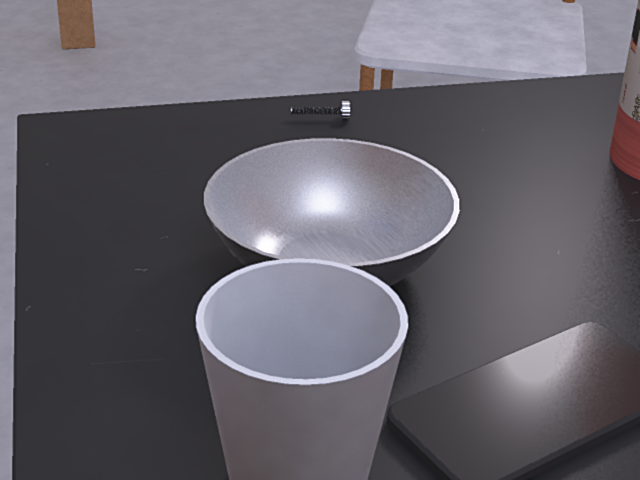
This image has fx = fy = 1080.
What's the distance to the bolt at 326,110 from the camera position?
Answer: 0.801 metres.
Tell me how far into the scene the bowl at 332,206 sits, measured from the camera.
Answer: 0.675 metres.
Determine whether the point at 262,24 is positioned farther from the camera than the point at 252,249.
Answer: Yes.
